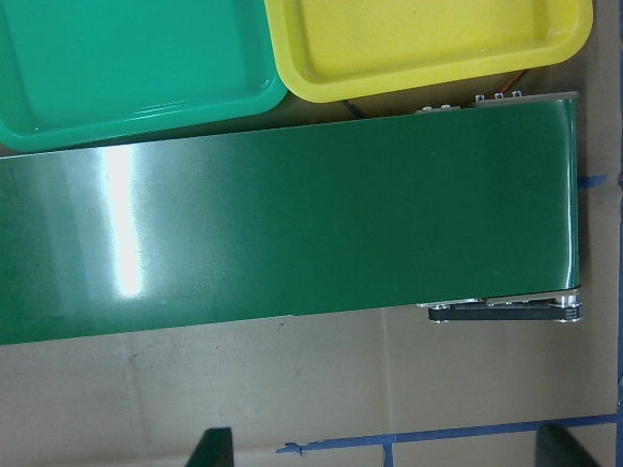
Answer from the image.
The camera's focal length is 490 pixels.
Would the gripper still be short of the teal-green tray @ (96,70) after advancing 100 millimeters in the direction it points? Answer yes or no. Yes
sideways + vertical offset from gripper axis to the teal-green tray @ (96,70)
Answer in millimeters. Left 229 millimeters and up 195 millimeters
